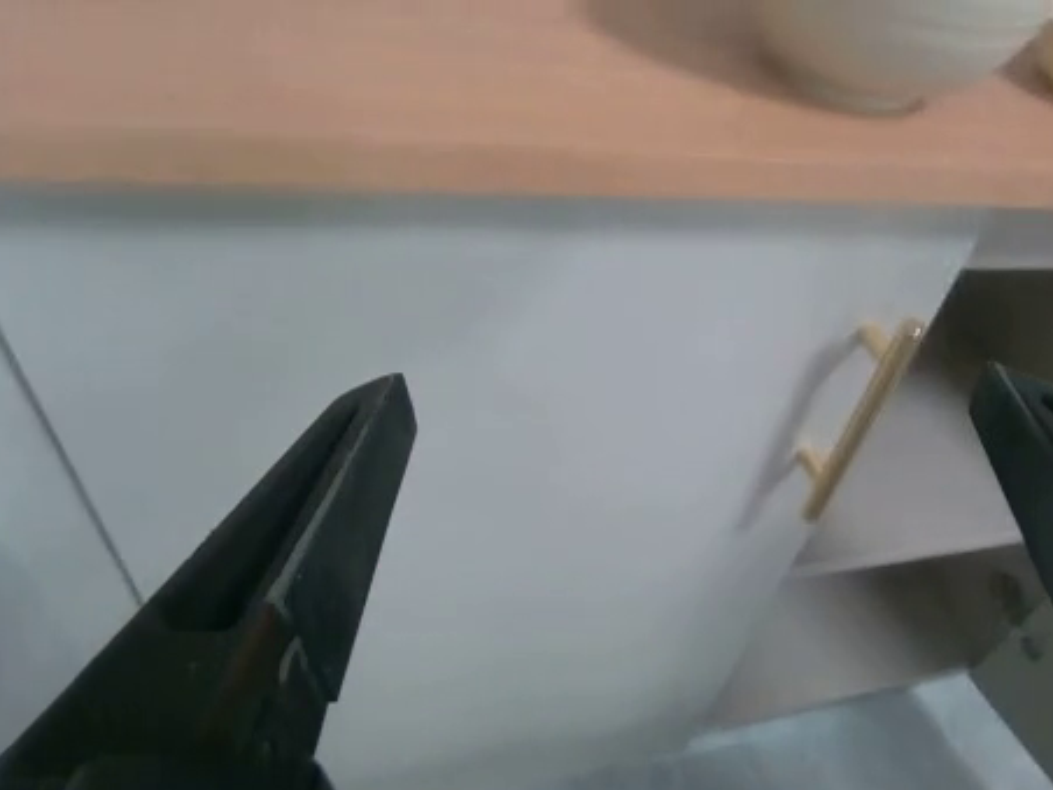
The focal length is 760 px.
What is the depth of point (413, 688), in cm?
53.4
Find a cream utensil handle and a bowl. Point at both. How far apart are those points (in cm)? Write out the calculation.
Cream utensil handle: at (893, 348), depth ~ 37.2 cm
Bowl: at (872, 54), depth ~ 29.1 cm
Difference in the image plane ~ 11.0 cm
Depth difference = 37.2 - 29.1 = 8.1 cm
Distance = sqrt(difference in the image plane**2 + depth difference**2) = sqrt(11.0**2 + 8.1**2) = 13.7 cm
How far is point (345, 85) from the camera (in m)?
0.253
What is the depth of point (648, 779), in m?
0.881
